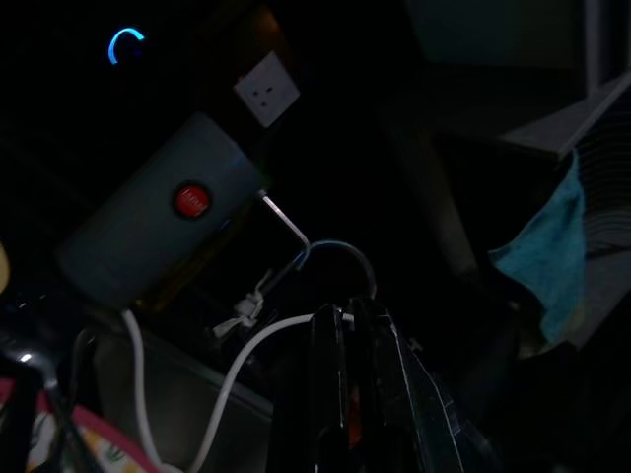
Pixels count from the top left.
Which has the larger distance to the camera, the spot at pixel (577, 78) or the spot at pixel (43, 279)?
The spot at pixel (577, 78)
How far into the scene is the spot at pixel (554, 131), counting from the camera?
19 inches
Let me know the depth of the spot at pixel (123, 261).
18 inches
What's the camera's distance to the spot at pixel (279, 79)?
25 inches
